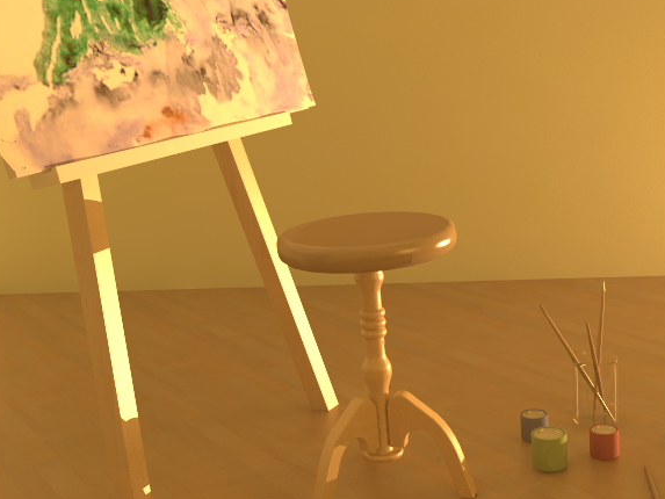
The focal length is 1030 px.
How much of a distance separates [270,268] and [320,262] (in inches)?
24.7

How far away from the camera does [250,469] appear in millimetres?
2262

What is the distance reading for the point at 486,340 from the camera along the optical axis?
3.01 m

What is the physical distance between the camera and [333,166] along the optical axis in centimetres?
371

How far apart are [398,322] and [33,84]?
1.71m

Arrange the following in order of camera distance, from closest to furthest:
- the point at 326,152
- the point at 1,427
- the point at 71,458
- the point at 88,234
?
1. the point at 88,234
2. the point at 71,458
3. the point at 1,427
4. the point at 326,152

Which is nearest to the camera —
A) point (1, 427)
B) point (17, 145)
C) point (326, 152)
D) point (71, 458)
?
point (17, 145)

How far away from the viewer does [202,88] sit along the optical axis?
7.33 ft

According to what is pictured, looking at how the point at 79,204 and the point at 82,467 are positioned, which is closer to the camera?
the point at 79,204

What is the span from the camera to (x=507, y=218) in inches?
142

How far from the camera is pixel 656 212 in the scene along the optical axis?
3484mm

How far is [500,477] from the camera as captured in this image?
2113 millimetres

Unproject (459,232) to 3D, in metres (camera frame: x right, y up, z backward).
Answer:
(0.45, 0.06, -3.66)

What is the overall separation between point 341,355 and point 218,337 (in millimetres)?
492

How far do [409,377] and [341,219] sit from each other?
77 centimetres

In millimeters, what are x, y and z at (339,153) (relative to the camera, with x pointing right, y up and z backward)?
(24, 339, -3691)

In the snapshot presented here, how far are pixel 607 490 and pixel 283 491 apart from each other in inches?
25.9

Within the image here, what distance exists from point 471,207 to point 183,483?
5.74 feet

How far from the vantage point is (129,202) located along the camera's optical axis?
3.92 m

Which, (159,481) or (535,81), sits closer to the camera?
(159,481)

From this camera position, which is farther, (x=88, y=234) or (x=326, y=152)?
(x=326, y=152)

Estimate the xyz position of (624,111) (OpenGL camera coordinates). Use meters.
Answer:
(0.96, 0.45, -3.44)

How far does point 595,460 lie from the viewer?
84.9 inches
